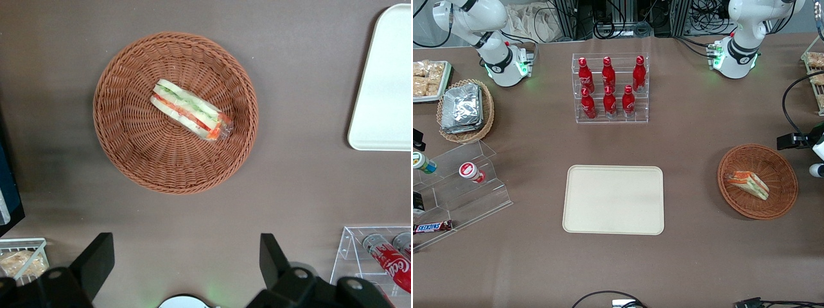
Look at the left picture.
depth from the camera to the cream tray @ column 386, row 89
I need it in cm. Approximately 48.4 cm.
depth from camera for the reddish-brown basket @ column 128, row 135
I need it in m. Around 0.496 m.
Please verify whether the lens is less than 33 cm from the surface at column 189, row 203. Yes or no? no
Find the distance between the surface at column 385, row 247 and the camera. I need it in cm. 57.9 cm.
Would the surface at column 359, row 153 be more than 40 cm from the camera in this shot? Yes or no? yes
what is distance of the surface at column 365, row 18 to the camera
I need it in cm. It's 43.7 cm away.
